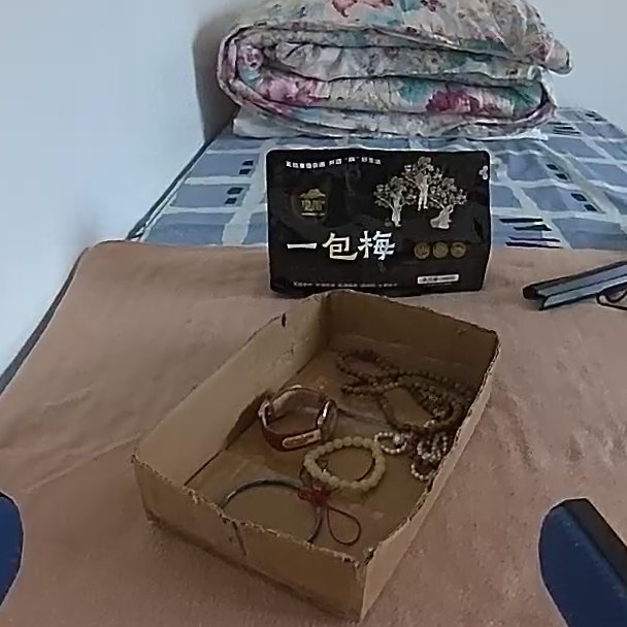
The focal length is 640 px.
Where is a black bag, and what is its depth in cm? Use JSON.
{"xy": [377, 220], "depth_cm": 63.5}
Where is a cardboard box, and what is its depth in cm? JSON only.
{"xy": [206, 449], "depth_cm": 44.7}
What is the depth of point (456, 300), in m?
0.651
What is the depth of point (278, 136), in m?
1.291
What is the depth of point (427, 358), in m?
0.524
